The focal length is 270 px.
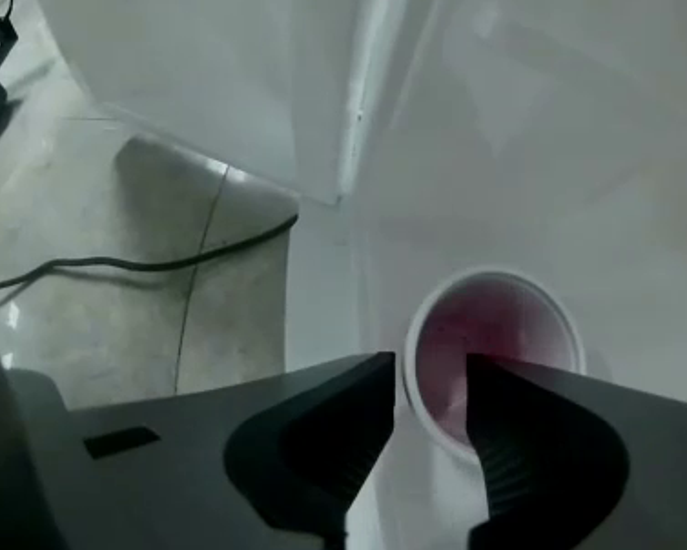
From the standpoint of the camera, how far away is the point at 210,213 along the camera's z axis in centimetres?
28.3

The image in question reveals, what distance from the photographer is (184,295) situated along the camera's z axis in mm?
262

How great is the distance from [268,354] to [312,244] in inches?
4.06

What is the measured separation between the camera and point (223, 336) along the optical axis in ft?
0.842

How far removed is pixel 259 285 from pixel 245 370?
76mm

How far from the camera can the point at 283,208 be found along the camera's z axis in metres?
0.289

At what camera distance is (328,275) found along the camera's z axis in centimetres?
24.2

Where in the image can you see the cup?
(498, 336)

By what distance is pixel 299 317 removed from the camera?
0.755 feet

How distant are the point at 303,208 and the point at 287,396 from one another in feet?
0.663

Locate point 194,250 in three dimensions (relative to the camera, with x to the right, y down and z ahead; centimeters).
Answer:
(-14.6, -1.9, 27.3)

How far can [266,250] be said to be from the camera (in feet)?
0.910

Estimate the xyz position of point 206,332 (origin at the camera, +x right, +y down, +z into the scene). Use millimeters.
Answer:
(-123, 53, 256)

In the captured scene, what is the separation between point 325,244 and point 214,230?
0.387 ft

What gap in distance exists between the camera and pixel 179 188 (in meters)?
0.287
